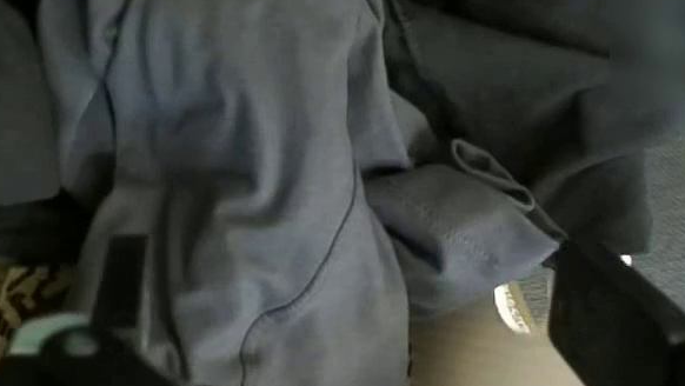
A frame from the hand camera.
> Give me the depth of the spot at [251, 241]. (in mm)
The camera is 242 millimetres from the spot at [251, 241].
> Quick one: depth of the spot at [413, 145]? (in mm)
Around 289 millimetres.
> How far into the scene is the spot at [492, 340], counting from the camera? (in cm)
That's 35.6 centimetres.
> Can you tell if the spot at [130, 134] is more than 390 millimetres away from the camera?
No.
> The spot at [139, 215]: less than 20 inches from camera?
Yes.
